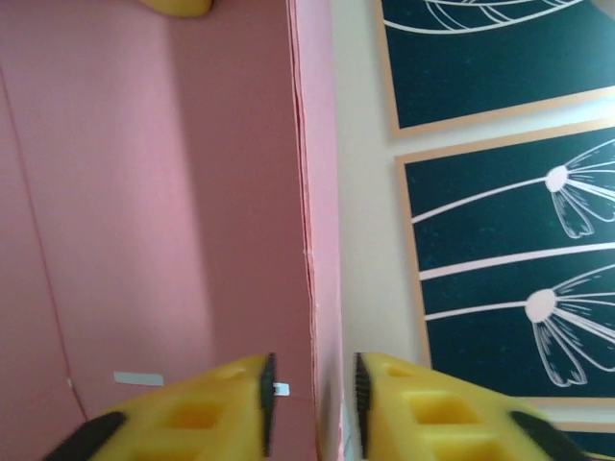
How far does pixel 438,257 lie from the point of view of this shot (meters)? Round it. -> Estimated at 0.48 m.
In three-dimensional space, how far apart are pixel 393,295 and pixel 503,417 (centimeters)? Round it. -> That's roughly 45 cm.
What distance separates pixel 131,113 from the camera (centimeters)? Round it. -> Maybe 11 cm.
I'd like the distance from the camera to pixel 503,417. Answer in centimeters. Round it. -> Estimated at 6 cm.
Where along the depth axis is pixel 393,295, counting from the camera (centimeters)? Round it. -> Pixel 393,295 sits about 50 cm away.
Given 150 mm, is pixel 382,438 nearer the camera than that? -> yes
